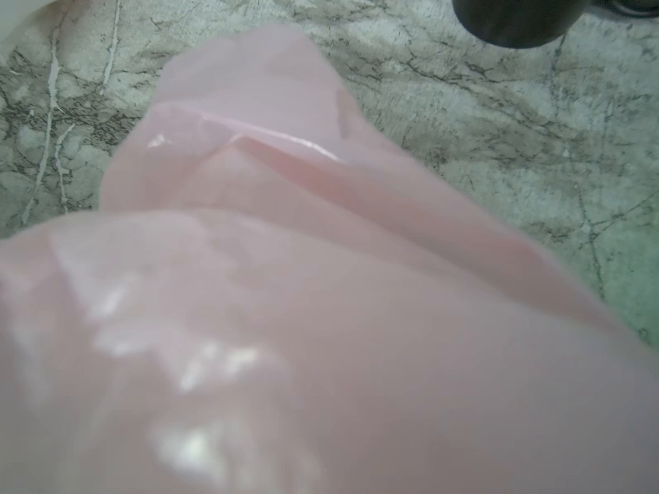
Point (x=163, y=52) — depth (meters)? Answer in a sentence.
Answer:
That's 0.209 meters.
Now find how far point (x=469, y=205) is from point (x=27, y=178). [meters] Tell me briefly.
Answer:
~0.319 meters
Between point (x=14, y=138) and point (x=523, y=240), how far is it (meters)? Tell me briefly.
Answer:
Best guess: 0.376 meters.
